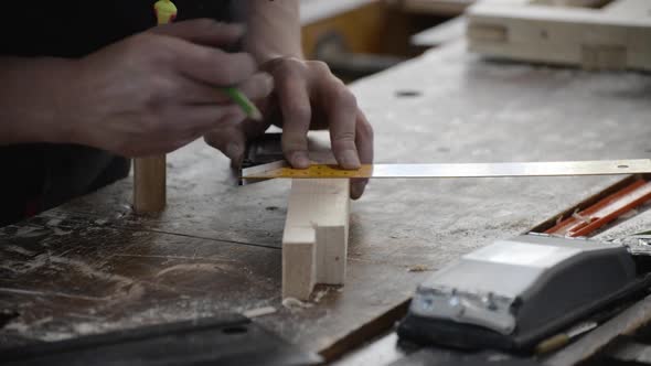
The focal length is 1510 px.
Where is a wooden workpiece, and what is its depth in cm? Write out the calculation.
Position in the image: (315, 236)
Endpoints: (303, 299), (324, 180)
Span in the image = √((324 - 303)² + (299 - 180)²) = 121 px
Actual span ≈ 9.0 cm
Depth = focal length × actual span / span in the image = 1510 × 9.0 / 121 = 112.3 cm
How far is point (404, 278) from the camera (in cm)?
114.3
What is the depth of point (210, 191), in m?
1.357
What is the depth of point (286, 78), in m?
1.287
